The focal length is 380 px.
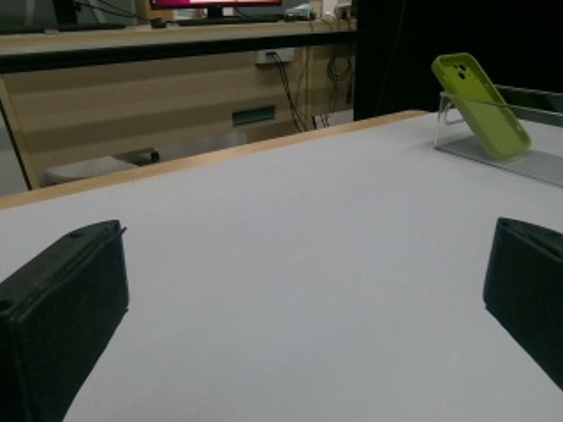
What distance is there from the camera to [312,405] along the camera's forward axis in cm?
18.5

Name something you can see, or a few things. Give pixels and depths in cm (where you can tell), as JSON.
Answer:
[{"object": "green phone case", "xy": [481, 104], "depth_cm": 44.9}, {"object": "long clear plastic bin", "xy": [560, 166]}]

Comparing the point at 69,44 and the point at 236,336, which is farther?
the point at 69,44

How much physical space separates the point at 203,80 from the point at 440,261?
1367 mm

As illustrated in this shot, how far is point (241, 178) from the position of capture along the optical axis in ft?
1.436

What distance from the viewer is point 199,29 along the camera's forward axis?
54.80 inches

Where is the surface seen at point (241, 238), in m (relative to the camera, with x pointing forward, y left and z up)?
(0.322, 0.034, -0.023)

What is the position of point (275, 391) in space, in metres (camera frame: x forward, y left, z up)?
(0.191, 0.003, -0.091)

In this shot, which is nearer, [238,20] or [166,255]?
[166,255]

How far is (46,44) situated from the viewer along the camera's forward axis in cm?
112.3

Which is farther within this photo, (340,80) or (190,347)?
(340,80)

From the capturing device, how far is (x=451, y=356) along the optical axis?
0.212m

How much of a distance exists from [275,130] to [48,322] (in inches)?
68.92

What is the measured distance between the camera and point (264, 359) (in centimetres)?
20.9

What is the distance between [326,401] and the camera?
186 millimetres

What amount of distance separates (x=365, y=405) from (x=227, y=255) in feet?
0.500

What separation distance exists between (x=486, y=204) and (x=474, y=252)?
0.093m

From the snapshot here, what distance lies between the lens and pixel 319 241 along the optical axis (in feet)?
1.042
